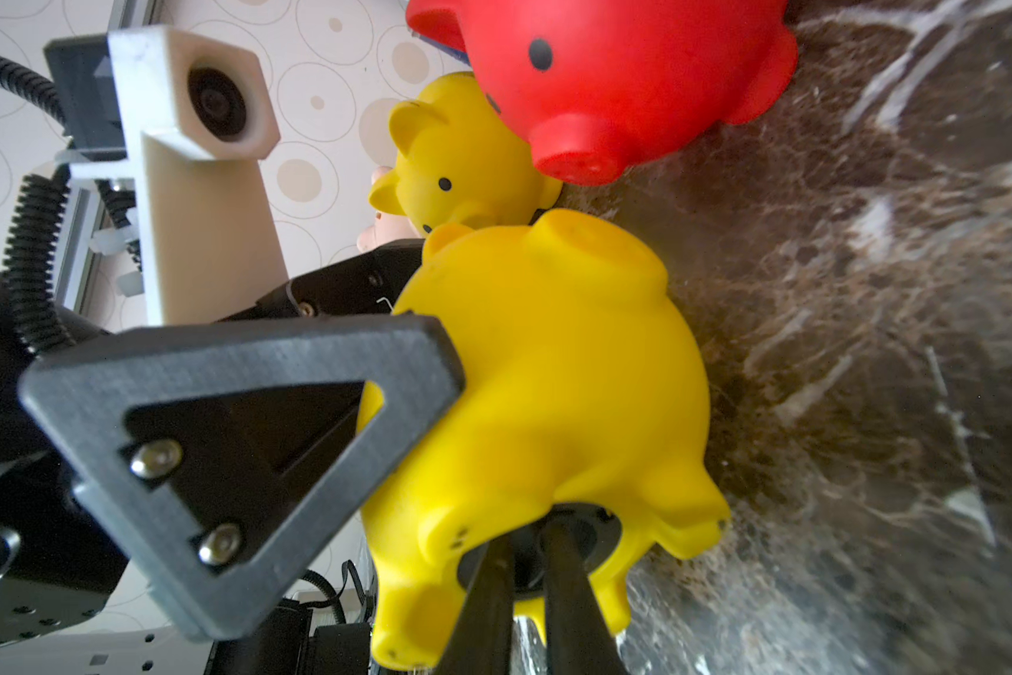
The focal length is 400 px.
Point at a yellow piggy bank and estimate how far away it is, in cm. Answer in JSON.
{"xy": [576, 422], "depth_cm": 8.5}
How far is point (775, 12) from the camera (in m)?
0.11
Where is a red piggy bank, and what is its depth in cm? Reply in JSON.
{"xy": [616, 57], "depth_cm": 10.3}
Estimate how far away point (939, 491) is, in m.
0.08
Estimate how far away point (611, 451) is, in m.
0.09
